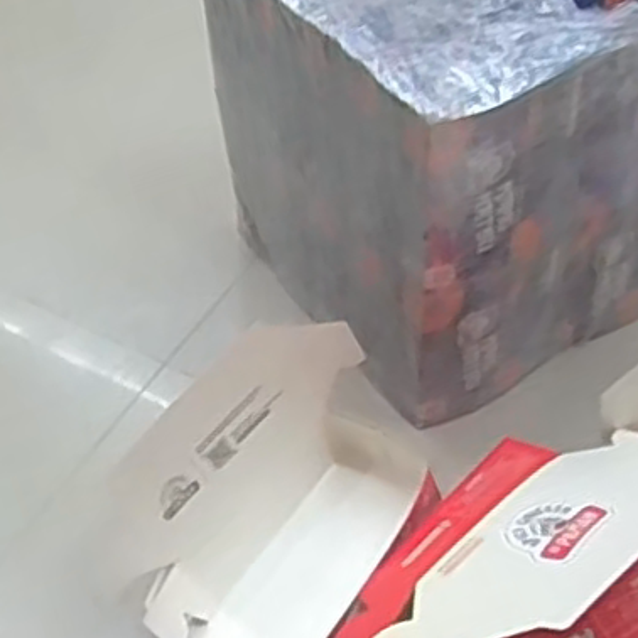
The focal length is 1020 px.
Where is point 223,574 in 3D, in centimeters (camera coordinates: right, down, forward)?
(-8.6, 22.9, 92.1)

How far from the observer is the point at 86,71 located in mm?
1816

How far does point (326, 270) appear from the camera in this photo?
38.99 inches

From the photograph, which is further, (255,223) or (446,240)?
(255,223)

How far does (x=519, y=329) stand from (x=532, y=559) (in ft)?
0.978

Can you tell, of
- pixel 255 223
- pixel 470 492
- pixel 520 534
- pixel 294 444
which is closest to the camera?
pixel 520 534

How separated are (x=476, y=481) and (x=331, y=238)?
0.266 metres

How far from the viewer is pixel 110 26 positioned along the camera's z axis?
193.3 cm

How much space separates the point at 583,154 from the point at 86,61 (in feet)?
4.069

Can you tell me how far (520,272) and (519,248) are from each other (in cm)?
3.1

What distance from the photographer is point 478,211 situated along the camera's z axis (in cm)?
80.0

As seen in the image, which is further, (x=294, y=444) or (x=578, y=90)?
(x=294, y=444)

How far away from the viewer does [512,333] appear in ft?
3.066

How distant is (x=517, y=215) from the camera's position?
32.56 inches

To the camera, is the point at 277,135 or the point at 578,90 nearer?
the point at 578,90

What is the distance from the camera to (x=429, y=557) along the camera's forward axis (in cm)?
73.6

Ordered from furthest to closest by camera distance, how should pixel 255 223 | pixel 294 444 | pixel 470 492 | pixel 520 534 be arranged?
pixel 255 223 → pixel 294 444 → pixel 470 492 → pixel 520 534

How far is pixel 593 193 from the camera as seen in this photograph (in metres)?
0.883

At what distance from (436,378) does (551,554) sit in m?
0.279

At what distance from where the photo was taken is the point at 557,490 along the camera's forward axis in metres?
0.758

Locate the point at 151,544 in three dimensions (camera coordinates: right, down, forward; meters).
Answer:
(-0.153, 0.206, 0.935)

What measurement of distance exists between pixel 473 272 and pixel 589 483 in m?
0.195

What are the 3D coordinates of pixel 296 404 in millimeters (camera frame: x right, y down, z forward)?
(-20, 76, 914)
